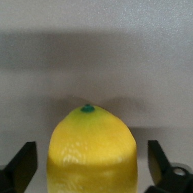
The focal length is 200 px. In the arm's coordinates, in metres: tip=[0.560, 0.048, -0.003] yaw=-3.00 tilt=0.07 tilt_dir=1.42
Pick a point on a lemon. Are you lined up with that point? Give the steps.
Lemon: at (92, 154)
Spot straight below the gripper: (92, 145)
Offset right in the picture ≈ 0.003 m
Offset up in the picture ≈ 0.022 m, after correcting for the viewing angle (in raw pixels, the point is below the landing spot)
Picture right, in the arm's axes = (cos(yaw), sin(yaw)) = (cos(-3.00), sin(-3.00)) = (-0.990, -0.141)
Picture up, in the arm's axes = (-sin(yaw), cos(yaw)) = (0.141, -0.990)
Move = offset right · picture right + offset up · picture up = 0.003 · (-0.990, -0.141) + 0.022 · (0.141, -0.990) = (0.000, -0.022) m
Target = tip + move = (0.560, 0.048) + (0.000, -0.022) = (0.560, 0.026) m
Length of the move = √(0.000² + (-0.022)²) = 0.022 m
Lined up (within 0.02 m)? 0.022 ≥ 0.02, so no
